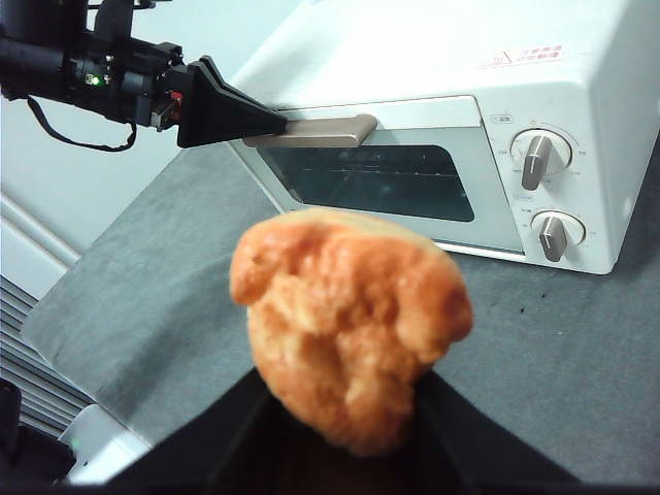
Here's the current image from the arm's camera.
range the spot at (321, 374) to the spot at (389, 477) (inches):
1
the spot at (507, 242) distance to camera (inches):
16
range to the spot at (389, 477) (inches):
3
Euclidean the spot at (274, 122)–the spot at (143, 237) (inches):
19
